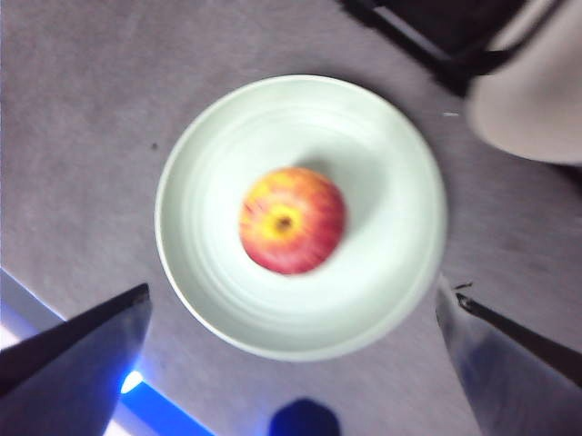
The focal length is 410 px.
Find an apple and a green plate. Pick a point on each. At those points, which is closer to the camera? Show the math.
Apple: at (292, 221), depth ≈ 24.4 cm
Green plate: at (209, 154), depth ≈ 30.0 cm
Depths: 24.4 < 30.0
Answer: apple
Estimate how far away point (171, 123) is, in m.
0.313
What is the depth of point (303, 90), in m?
0.287
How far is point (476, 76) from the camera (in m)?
0.271
